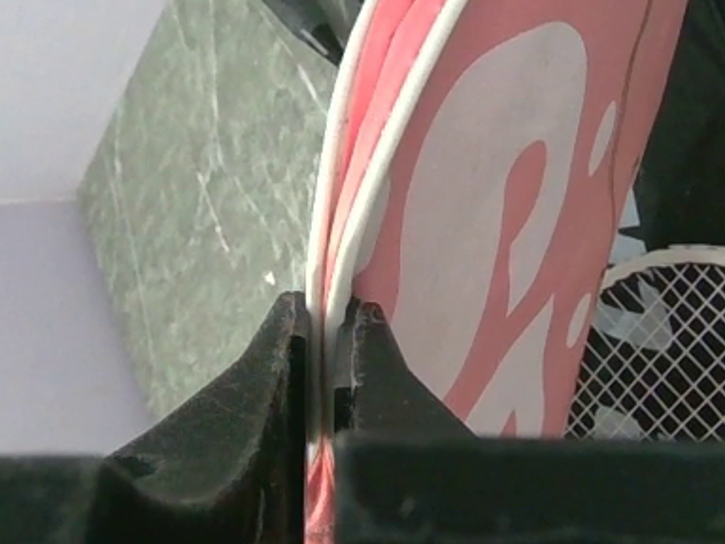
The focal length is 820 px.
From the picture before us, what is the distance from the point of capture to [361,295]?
0.141 meters

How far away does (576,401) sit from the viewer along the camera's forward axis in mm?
428

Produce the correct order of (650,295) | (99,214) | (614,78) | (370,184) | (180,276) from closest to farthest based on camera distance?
(370,184) → (614,78) → (650,295) → (180,276) → (99,214)

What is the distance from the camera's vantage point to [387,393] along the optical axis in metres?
0.096

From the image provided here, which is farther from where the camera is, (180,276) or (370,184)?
(180,276)

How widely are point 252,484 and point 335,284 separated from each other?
2.52 inches

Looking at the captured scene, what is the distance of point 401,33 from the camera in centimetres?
13.3

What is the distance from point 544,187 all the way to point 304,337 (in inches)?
3.75

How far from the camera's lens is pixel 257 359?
0.109m

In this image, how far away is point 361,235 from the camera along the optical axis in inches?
5.25

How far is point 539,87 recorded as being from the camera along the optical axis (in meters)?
0.174

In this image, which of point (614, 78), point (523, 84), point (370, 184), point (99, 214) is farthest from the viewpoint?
point (99, 214)

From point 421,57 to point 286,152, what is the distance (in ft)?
1.581

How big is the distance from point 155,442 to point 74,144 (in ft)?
2.844

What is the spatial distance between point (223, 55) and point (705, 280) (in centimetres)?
43.4

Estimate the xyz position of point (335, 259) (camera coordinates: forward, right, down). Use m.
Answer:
(0.131, -0.004, -0.002)

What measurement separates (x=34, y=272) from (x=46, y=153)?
139 millimetres

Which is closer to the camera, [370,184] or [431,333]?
[370,184]

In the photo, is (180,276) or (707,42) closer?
(707,42)

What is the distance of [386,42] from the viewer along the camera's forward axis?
0.134 meters

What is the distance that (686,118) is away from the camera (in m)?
0.349

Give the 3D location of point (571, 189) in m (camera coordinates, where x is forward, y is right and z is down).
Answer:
(0.209, 0.054, -0.021)

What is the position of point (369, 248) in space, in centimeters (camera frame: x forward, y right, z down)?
(13.8, 0.1, -0.4)
